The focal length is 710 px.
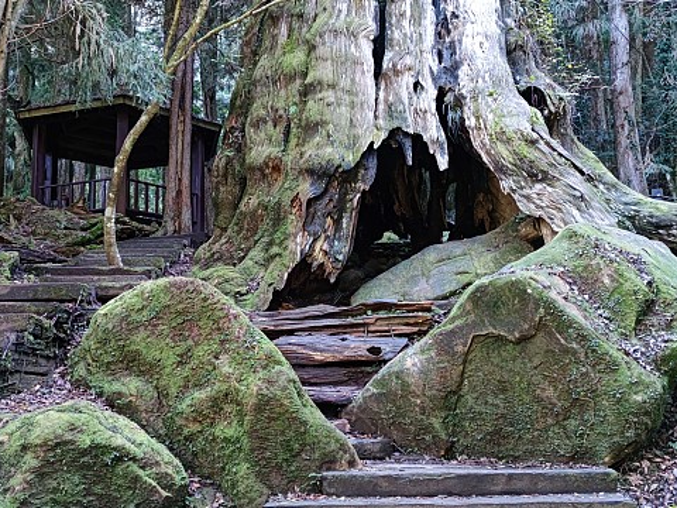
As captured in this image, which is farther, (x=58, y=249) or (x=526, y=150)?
(x=58, y=249)

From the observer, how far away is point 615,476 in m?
4.50

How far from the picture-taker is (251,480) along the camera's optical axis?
15.3 feet

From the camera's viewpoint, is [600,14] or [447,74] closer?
[447,74]

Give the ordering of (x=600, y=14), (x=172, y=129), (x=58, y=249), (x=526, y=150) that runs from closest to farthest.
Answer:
1. (x=526, y=150)
2. (x=58, y=249)
3. (x=172, y=129)
4. (x=600, y=14)

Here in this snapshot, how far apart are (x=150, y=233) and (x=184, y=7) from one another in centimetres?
458

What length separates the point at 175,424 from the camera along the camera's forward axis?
196 inches

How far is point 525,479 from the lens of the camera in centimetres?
453

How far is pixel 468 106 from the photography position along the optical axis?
32.3 feet

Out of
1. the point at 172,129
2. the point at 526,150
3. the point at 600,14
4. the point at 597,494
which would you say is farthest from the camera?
the point at 600,14

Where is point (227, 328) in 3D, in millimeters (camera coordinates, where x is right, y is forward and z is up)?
(-817, 5225, -545)

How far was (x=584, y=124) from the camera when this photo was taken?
2062 centimetres

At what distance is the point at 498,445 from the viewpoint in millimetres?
5269

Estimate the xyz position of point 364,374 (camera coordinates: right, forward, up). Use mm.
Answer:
(254, 7079, -1191)

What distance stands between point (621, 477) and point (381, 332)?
321 cm

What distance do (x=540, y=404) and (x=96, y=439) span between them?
3.06 metres

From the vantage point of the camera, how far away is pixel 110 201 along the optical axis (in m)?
9.22

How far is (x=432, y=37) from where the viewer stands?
10.4m

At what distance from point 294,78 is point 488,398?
6702 mm

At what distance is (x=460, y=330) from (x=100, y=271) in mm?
5238

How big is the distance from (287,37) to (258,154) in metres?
2.22

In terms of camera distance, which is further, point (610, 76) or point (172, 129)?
point (610, 76)

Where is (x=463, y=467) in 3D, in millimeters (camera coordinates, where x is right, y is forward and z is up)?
(833, 4834, -1432)
